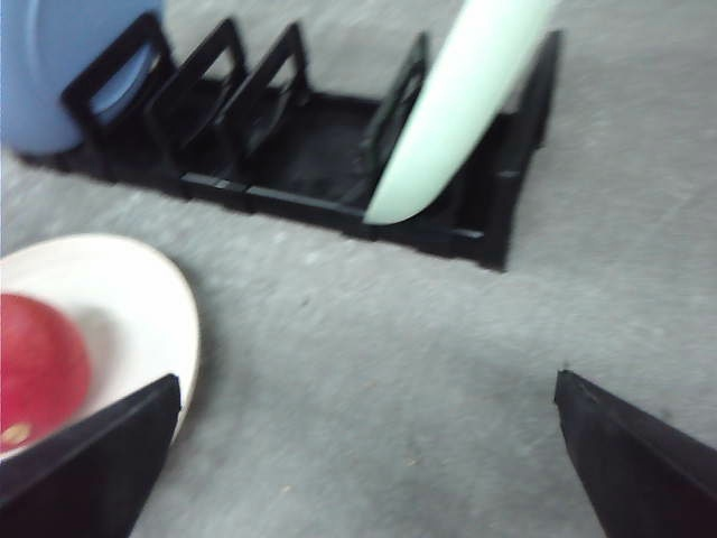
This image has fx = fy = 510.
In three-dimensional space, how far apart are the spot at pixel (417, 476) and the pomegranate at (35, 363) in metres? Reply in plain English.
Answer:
The Euclidean distance from the spot at pixel (417, 476) to the pomegranate at (35, 363) measures 0.193m.
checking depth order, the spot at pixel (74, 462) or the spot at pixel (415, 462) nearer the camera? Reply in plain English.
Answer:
Depth-wise, of the spot at pixel (74, 462) and the spot at pixel (415, 462), the nearer is the spot at pixel (74, 462).
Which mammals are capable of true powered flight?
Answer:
Bats are the only mammals capable of true powered flight.
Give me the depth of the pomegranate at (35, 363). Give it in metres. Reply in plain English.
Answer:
Seen from the camera, the pomegranate at (35, 363) lies at a depth of 0.248m.
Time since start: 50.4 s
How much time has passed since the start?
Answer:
50.4 seconds have passed since the start.
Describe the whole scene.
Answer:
A black rack stands on a mottled grey surface, holding a pale green item that leans in its slots, with a blue item at its left end. On the left, a round red object sits on an off-white dish. Two dark gripper fingers reach in from the lower corners.
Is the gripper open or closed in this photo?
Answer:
It is open.
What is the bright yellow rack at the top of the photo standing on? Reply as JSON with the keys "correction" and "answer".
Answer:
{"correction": "The rack is black, not bright yellow.", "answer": "a grey surface"}
